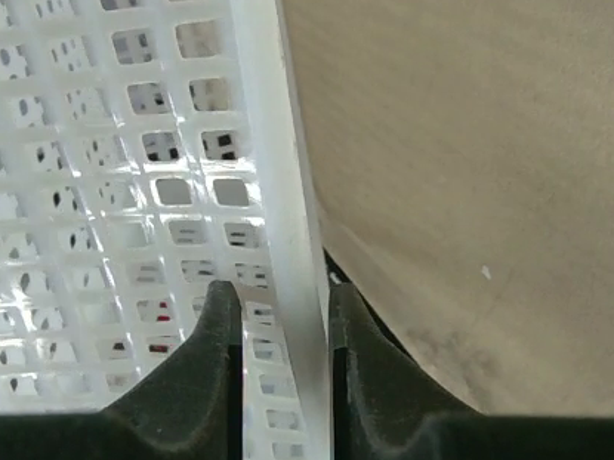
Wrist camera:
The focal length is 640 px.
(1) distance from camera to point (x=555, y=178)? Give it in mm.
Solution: 204
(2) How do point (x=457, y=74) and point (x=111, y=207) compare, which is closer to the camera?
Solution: point (x=111, y=207)
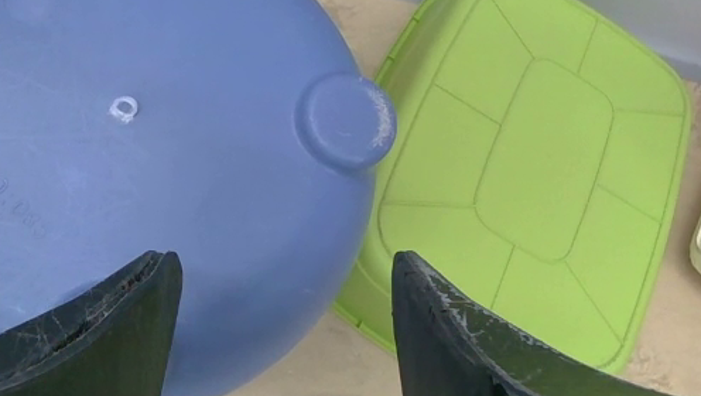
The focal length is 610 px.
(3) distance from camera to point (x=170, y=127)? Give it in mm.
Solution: 204
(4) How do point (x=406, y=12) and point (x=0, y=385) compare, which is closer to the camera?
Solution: point (x=0, y=385)
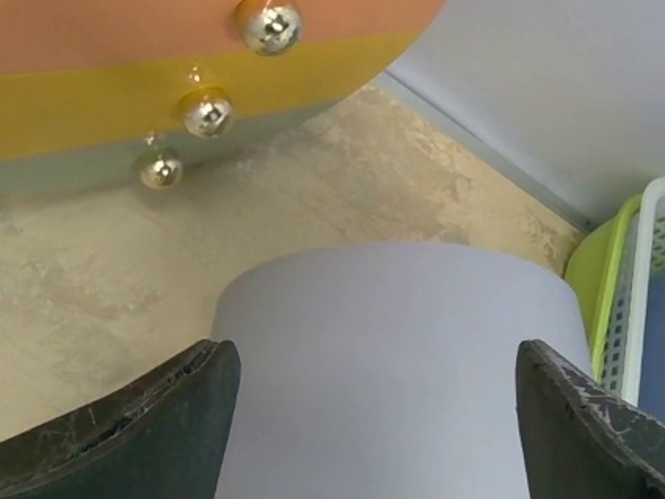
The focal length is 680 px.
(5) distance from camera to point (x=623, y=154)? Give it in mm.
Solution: 524
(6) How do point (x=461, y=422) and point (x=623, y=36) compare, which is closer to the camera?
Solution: point (x=461, y=422)
